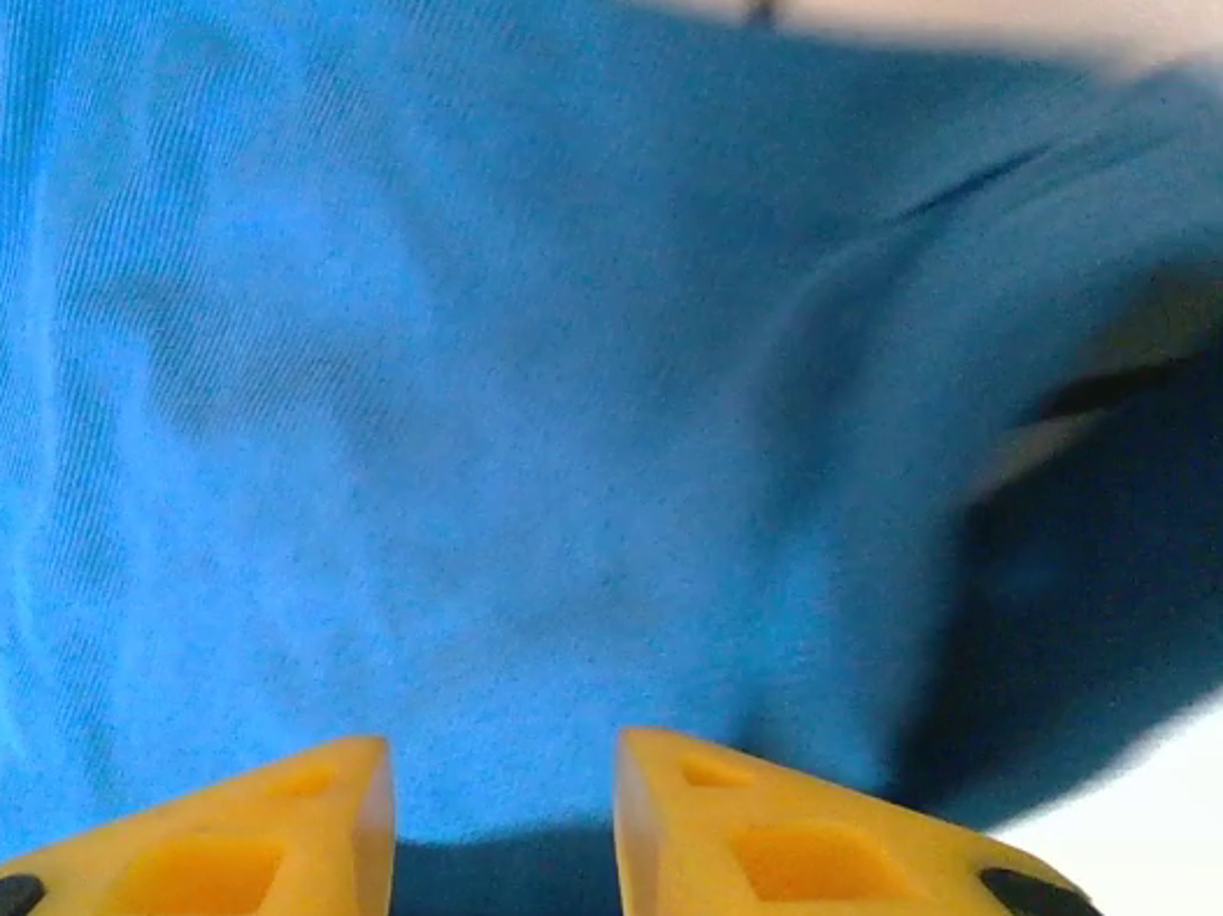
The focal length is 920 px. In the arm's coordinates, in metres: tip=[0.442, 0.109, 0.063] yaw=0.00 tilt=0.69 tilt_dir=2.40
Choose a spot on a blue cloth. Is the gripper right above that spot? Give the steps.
Blue cloth: pixel (349, 328)
Going straight down, the gripper lands at: (672, 667)
Offset right in the image ~ -0.058 m
Offset up in the image ~ 0.054 m
Image right, in the arm's axes = (cos(yaw), sin(yaw)) = (cos(0.00), sin(0.00)) = (1.000, 0.000)
Image up, in the arm's axes = (-sin(yaw), cos(yaw)) = (0.000, 1.000)
Move = offset right * image right + offset up * image up = -0.058 * (1.000, 0.000) + 0.054 * (0.000, 1.000) = (-0.058, 0.054) m
Target = tip + move = (0.442, 0.109) + (-0.058, 0.054) = (0.384, 0.163) m
Distance to move = sqrt((-0.058)**2 + 0.054**2) = 0.079 m
Lined up (within 0.02 m)? 0.079 >= 0.02, so no
